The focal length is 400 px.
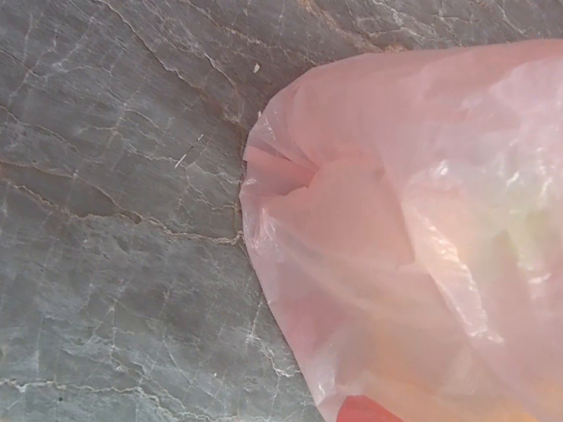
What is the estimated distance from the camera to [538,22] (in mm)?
391

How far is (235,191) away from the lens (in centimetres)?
23.7

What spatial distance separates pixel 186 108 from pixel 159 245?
0.076 metres

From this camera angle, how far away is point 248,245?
23.0cm

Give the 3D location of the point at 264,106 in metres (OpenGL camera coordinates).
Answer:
(-0.011, 0.061, -0.256)

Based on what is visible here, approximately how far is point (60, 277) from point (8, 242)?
1.07 inches

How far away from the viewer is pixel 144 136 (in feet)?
0.728

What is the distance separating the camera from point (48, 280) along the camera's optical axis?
0.190 meters

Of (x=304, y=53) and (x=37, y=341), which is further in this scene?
(x=304, y=53)

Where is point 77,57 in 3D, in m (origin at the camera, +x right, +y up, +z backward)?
(-0.107, 0.075, -0.216)

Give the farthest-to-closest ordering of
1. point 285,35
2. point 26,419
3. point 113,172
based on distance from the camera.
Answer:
point 285,35, point 113,172, point 26,419

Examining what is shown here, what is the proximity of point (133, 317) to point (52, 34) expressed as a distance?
143 millimetres

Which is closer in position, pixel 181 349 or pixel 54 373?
pixel 54 373

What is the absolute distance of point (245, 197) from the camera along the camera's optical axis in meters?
0.233

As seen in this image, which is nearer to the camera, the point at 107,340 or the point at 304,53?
the point at 107,340

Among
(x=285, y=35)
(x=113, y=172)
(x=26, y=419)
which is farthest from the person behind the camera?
(x=285, y=35)

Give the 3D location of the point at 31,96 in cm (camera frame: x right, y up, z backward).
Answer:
(-12.5, 5.3, -20.4)

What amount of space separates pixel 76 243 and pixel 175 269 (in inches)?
1.96

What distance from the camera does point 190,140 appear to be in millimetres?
232

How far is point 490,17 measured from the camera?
1.194ft

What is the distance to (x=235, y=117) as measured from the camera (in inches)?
9.70

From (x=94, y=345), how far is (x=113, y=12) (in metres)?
0.168
